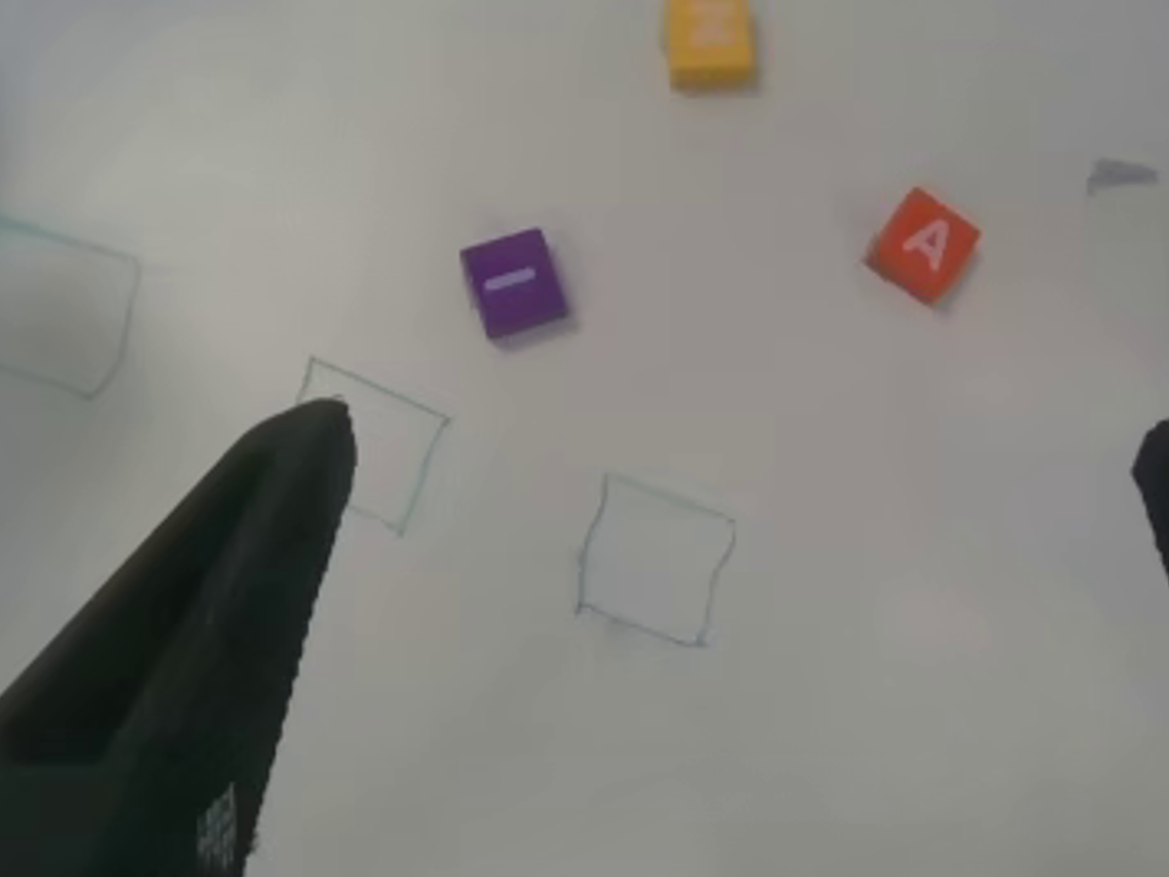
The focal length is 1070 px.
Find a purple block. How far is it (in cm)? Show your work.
Pixel: (520, 297)
Edge pixels: (500, 238), (529, 325)
Apparent span = √((529 − 500)² + (325 − 238)²) = 92 px
True span ≈ 3.2 cm
Depth = focal length × true span ÷ apparent span = 1070 × 3.2 ÷ 92 = 37.2 cm
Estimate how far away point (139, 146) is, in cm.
37.2
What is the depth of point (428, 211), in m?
0.38
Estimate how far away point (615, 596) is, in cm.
37.6
